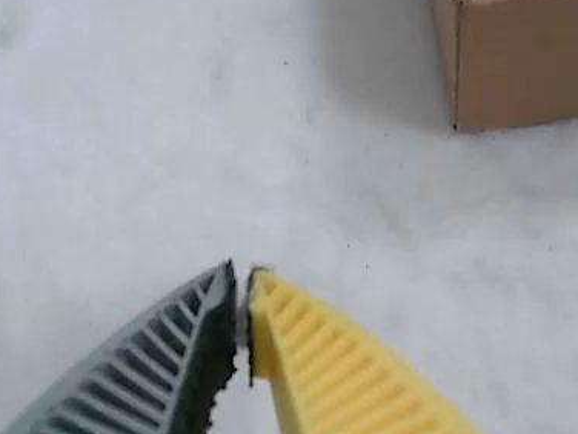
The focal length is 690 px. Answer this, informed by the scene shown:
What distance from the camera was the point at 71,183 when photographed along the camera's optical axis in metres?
0.21

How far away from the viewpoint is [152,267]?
0.634ft

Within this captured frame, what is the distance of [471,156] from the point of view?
19.0cm

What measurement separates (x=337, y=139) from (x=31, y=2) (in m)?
0.14

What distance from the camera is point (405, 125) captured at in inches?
7.85

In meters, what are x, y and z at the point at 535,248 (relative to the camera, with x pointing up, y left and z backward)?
(-0.008, -0.062, -0.175)

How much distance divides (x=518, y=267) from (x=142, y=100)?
126 mm

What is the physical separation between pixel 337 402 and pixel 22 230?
0.458ft

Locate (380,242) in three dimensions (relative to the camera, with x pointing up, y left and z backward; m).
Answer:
(-0.007, -0.024, -0.183)

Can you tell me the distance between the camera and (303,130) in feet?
0.67

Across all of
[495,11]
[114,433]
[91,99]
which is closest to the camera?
[114,433]

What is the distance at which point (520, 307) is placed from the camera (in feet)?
0.56

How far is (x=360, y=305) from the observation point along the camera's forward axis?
177 mm

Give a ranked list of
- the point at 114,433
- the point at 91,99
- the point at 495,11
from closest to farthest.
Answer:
the point at 114,433
the point at 495,11
the point at 91,99

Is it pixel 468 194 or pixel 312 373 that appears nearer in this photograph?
pixel 312 373

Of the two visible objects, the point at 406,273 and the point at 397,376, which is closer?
the point at 397,376

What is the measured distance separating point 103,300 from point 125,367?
0.298 feet

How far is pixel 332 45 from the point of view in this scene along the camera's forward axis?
8.59 inches

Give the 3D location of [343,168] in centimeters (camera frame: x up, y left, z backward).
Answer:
(1.4, -1.5, -19.6)

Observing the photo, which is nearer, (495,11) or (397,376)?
(397,376)

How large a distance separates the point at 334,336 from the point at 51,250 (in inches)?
4.58

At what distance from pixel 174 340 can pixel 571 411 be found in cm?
9.5

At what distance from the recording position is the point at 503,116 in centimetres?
18.7
